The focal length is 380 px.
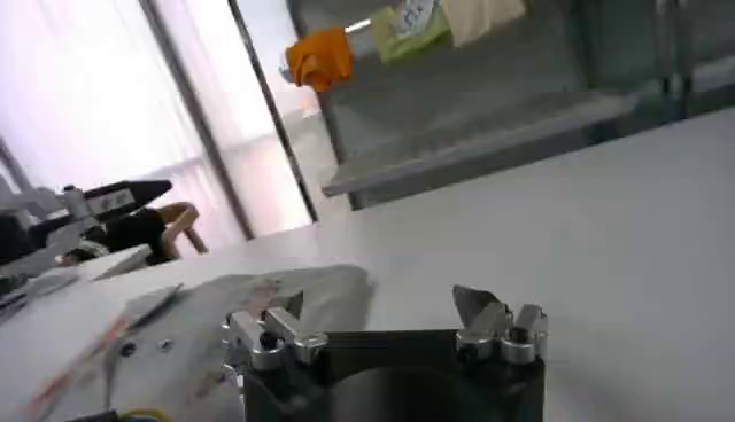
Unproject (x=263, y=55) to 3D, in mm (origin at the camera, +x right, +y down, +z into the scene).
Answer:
(-477, -716, 1665)

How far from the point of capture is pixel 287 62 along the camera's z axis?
111.3cm

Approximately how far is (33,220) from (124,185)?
51 millimetres

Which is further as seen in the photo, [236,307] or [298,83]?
[298,83]

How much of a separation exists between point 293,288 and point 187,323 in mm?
129

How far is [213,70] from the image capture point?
5.756 ft

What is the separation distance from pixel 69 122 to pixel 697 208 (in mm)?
2554

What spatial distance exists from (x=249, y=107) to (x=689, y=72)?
1.605 meters

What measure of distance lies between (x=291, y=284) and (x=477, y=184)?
1.003ft

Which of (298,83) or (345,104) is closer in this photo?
(298,83)

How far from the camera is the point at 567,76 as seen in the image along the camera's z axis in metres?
1.319

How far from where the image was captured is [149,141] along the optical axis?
1.953 meters

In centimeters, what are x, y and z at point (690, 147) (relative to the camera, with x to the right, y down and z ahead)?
(37.1, -8.3, 43.8)

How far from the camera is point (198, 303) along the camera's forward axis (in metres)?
0.475

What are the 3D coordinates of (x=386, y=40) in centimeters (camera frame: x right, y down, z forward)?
(3.9, -48.0, 102.3)

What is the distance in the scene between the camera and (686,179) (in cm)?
37.1

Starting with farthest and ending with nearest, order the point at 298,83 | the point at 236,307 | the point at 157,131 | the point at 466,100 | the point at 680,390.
the point at 157,131 → the point at 466,100 → the point at 298,83 → the point at 236,307 → the point at 680,390

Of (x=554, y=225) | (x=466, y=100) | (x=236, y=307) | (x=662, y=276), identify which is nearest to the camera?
(x=662, y=276)

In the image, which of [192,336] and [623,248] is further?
[192,336]

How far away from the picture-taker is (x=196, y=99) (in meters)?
1.820

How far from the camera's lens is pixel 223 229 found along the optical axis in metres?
2.070

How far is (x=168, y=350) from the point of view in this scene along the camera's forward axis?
387 mm

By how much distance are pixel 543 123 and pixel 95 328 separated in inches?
42.97
